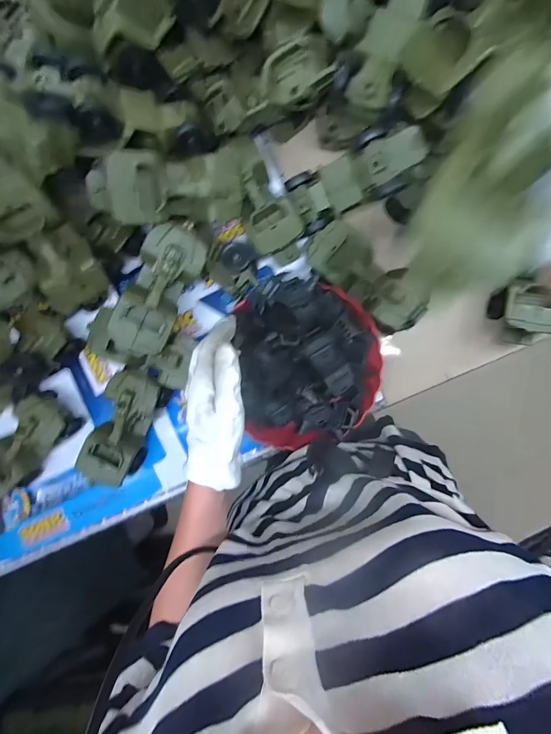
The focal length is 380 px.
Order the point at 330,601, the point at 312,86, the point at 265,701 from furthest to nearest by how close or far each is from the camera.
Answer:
the point at 312,86
the point at 330,601
the point at 265,701

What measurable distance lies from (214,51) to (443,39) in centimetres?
28.0

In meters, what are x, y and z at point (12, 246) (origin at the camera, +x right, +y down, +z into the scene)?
(-0.326, -0.149, 0.474)

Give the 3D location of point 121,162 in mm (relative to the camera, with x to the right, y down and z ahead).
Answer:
(-174, -230, 432)

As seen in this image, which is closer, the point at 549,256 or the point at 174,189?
the point at 549,256

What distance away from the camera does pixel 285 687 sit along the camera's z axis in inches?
7.29

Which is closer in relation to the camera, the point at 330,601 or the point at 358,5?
the point at 330,601

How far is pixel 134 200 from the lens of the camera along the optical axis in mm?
461

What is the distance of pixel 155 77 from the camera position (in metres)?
0.497

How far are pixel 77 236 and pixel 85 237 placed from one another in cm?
2.8

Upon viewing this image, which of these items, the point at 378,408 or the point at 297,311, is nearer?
the point at 297,311

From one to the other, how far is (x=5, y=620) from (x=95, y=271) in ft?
2.011

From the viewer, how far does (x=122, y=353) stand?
1.865 feet

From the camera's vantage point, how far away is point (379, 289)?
539 mm

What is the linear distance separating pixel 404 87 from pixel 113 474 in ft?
2.032

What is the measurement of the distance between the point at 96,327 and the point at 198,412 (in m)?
0.278

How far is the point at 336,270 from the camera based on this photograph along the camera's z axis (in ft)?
1.809

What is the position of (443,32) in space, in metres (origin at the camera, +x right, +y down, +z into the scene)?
(0.174, -0.345, 0.396)

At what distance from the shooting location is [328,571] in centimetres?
24.7

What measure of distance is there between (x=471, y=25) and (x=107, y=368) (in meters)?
0.639

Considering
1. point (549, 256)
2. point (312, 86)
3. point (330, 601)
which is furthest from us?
point (312, 86)

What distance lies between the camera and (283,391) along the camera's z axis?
54.7 cm

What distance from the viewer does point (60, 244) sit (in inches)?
19.46
